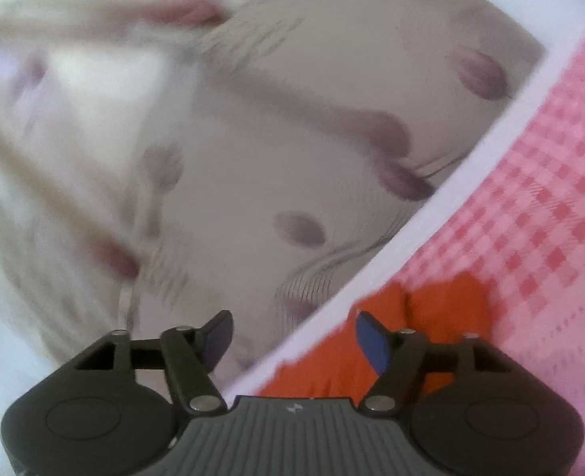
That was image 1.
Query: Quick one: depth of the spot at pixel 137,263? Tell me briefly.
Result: Approximately 47.3cm.
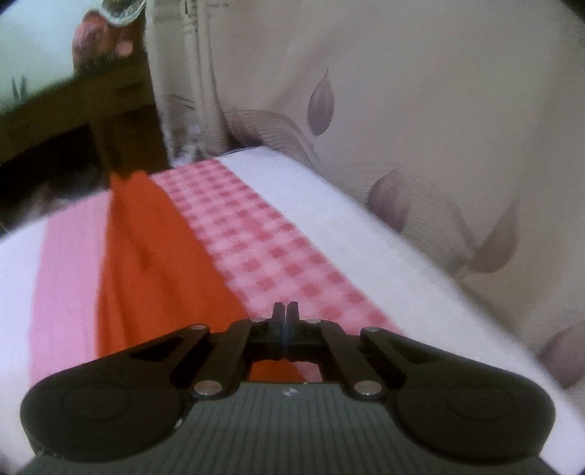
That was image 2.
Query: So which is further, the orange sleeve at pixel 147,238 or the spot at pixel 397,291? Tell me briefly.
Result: The orange sleeve at pixel 147,238, it's more distant.
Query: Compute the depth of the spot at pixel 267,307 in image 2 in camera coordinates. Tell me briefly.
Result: I'd say 25.7cm.
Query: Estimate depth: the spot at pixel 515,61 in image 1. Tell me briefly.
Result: About 19.0cm from the camera.
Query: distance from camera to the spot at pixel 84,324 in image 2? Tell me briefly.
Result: It's about 21.3cm away.
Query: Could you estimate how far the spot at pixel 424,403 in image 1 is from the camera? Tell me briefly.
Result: I'd say 5.2cm.
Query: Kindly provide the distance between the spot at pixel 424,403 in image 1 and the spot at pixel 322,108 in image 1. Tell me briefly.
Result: 28.8cm or so.
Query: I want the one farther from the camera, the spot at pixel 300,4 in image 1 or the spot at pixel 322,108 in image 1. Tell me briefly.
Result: The spot at pixel 322,108 in image 1 is more distant.
